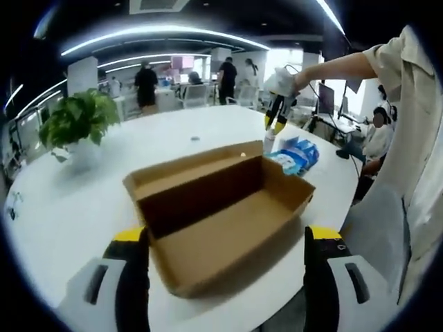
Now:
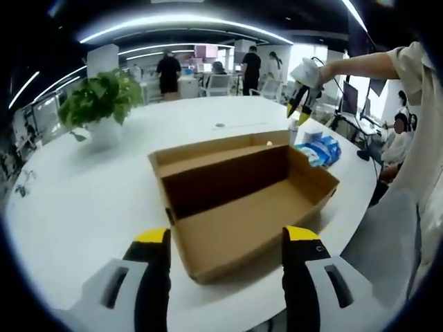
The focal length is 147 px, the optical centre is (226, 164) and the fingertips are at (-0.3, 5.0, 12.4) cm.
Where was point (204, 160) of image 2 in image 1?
[179, 178]
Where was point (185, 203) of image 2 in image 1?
[162, 222]
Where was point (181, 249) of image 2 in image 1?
[160, 267]
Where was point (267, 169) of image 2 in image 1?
[242, 182]
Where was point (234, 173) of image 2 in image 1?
[209, 190]
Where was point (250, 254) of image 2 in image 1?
[226, 269]
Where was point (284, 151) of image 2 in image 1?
[258, 161]
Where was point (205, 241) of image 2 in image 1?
[183, 258]
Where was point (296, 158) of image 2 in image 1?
[269, 168]
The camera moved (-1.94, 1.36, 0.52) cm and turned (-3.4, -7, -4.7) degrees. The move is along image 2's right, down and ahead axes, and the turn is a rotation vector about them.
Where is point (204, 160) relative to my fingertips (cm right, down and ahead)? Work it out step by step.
Same point in image 1: (179, 178)
Lens distortion: small
Without the rotation = (179, 178) rotated by (3.4, 7, 4.7) degrees = (198, 166)
Shift in x = 198 - 204 = -6 px, too small to triangulate
Depth by eye ~ 37.1 cm
Right of the camera = (x - centre x) * depth / focal length = (204 - 226) * 37.1 / 147 = -5.6 cm
Down from the camera = (y - centre y) * depth / focal length = (160 - 164) * 37.1 / 147 = -1.0 cm
From the fingertips = (right, down, depth) - fingertips = (-5.6, -1.0, 37.1) - (-0.3, 5.0, 12.4) = (-5.3, -6.0, 24.7) cm
Between the fingers? no
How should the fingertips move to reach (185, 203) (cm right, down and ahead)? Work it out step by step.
Same point in image 1: (162, 222)
Lens distortion: too large to triangulate
Depth by eye ~ 25.1 cm
Right of the camera ~ -7.5 cm
Down from the camera ~ 6.9 cm
From the fingertips = (right, down, depth) - fingertips = (-7.5, 6.9, 25.1) - (-0.3, 5.0, 12.4) = (-7.2, 1.9, 12.7) cm
Between the fingers? no
